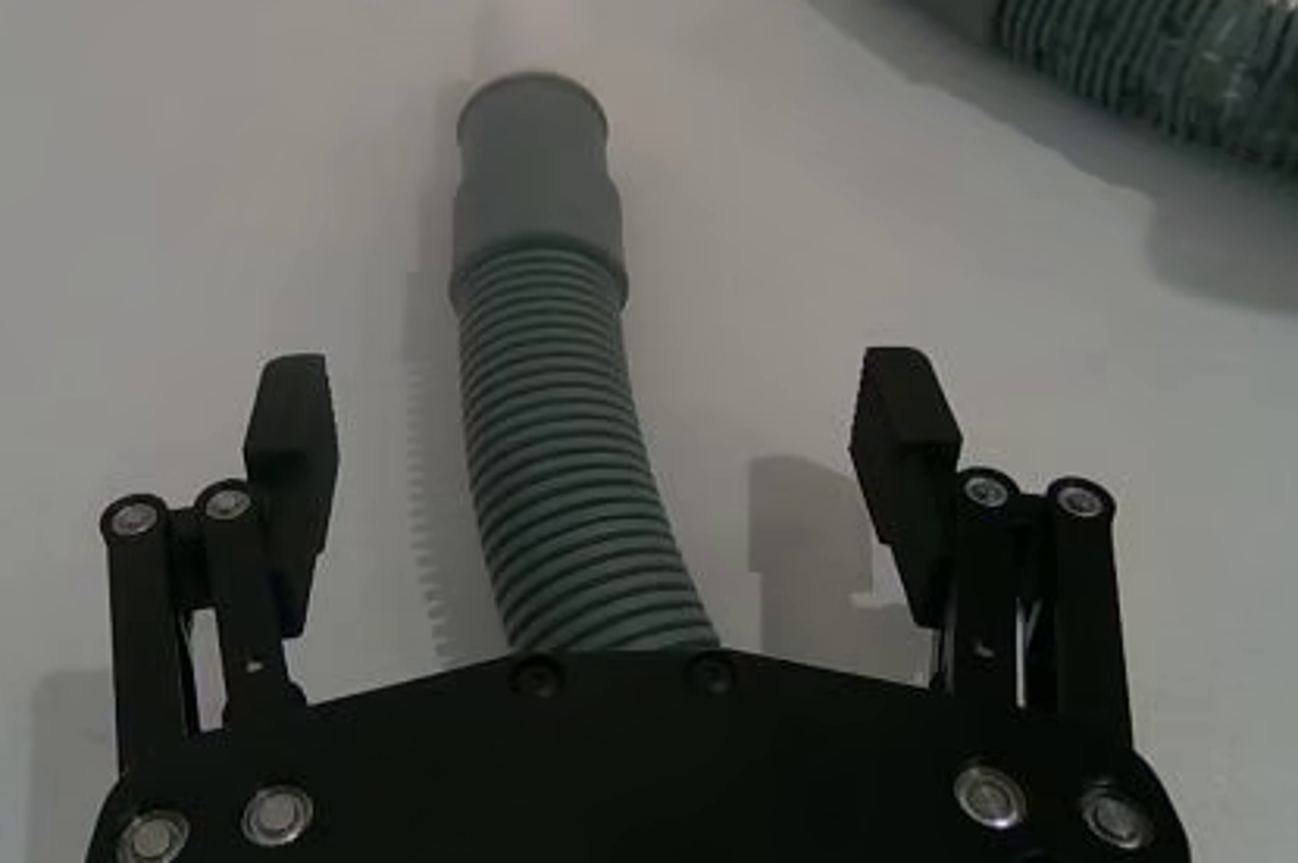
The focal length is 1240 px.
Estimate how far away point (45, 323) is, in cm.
20.1
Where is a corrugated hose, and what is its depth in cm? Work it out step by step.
Position in the image: (567, 467)
Edge pixels: (462, 392), (627, 357)
Apparent size = √((627 − 462)² + (392 − 357)²) = 169 px
True size ≈ 2.0 cm
Depth = focal length × true size / apparent size = 1240 × 2.0 / 169 = 14.7 cm
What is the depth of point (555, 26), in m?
0.222
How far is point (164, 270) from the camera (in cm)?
20.3
